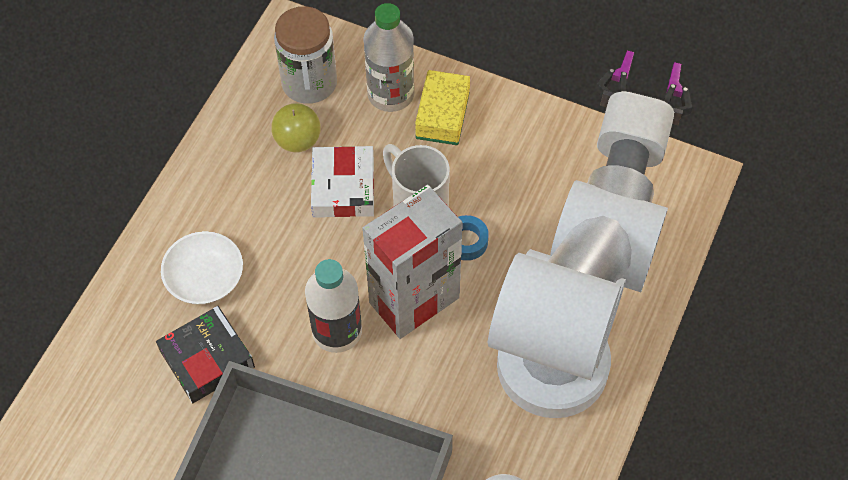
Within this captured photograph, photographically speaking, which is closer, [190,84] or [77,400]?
[77,400]

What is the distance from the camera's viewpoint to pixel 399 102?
1732 mm

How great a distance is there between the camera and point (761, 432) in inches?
95.06

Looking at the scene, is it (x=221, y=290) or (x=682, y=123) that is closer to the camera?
(x=221, y=290)

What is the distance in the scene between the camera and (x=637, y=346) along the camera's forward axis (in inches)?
62.29

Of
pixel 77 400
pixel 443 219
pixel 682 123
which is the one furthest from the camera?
pixel 682 123

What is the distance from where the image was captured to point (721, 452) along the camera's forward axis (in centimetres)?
239.6

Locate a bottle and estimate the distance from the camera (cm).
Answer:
(333, 307), 148.7 cm

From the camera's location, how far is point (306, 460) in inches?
59.55

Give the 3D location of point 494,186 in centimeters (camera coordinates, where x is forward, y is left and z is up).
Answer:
(169.0, -8.8, 6.7)

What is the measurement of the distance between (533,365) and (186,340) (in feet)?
1.305

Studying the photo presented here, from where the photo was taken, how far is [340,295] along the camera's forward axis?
1.483 metres

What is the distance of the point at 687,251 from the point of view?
5.393 feet

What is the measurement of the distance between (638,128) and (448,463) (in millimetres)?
436

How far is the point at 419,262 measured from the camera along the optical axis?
4.793 ft

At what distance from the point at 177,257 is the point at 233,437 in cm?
24.1

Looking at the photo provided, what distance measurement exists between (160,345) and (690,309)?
126.6cm

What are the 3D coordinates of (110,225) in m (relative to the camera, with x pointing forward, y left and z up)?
(2.630, 0.608, 0.028)
